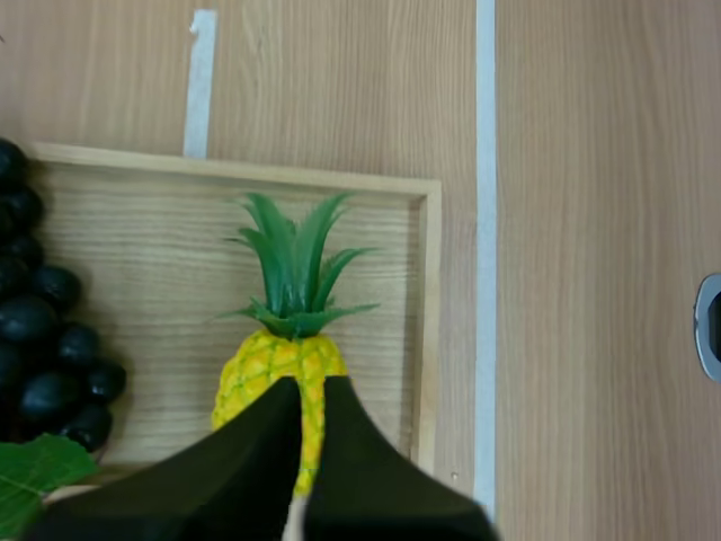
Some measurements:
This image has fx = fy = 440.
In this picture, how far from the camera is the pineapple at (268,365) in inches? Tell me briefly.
It's 6.8 in away.

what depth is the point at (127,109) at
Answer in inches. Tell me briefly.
9.1 in or so.

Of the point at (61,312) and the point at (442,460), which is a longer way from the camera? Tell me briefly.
The point at (442,460), by depth.

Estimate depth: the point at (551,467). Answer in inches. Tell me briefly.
Maybe 9.7 in.

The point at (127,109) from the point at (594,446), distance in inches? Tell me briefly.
About 12.7 in, straight-line.

